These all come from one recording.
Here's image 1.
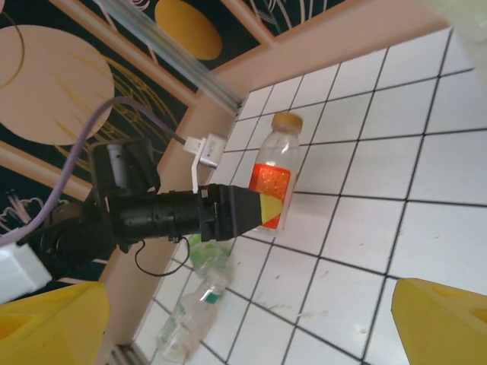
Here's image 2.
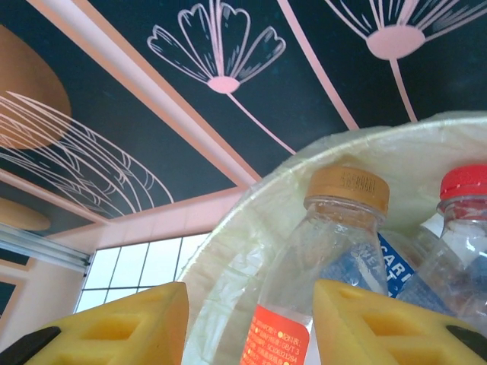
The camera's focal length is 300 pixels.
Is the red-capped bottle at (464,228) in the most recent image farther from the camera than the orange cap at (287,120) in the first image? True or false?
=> False
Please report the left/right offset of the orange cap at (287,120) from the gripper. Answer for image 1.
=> Right by 2.0 in
